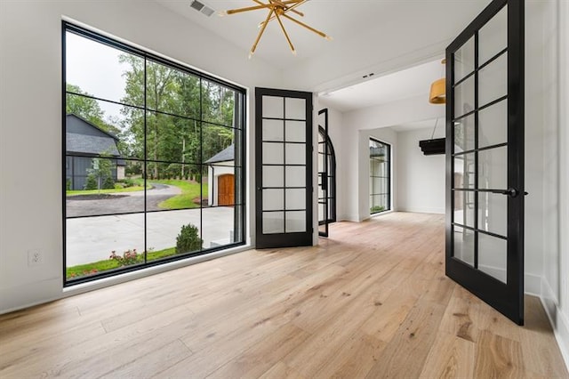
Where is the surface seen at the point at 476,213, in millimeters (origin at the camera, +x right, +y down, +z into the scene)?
(1652, 202, 2070)

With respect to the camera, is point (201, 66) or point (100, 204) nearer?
point (100, 204)

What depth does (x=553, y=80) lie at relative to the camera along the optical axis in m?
1.78

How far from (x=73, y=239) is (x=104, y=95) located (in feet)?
4.56

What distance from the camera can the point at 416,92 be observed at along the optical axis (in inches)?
213

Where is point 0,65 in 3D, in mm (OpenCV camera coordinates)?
(-2042, -892, 1734)

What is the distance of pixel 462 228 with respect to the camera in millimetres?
2223

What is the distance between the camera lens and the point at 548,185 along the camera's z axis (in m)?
1.86

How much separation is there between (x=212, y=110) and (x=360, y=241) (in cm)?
305

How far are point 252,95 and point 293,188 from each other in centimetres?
153

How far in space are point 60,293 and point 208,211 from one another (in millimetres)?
1568

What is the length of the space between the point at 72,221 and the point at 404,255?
3.71 metres

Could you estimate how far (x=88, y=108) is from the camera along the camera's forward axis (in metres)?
2.25

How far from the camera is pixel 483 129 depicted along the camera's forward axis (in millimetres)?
1999

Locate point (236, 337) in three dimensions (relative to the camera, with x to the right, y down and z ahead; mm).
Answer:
(-291, 906, 1477)

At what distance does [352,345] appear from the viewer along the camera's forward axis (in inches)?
55.1

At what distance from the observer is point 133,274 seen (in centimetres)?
239

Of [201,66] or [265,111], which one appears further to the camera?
[265,111]

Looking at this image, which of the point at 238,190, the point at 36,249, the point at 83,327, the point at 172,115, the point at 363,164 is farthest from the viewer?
the point at 363,164

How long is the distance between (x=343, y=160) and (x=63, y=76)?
18.6 feet

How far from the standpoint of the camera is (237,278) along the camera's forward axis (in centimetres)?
241

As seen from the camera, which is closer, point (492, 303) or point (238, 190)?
point (492, 303)

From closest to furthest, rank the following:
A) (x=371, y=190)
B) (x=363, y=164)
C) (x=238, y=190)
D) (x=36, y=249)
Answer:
(x=36, y=249), (x=238, y=190), (x=363, y=164), (x=371, y=190)
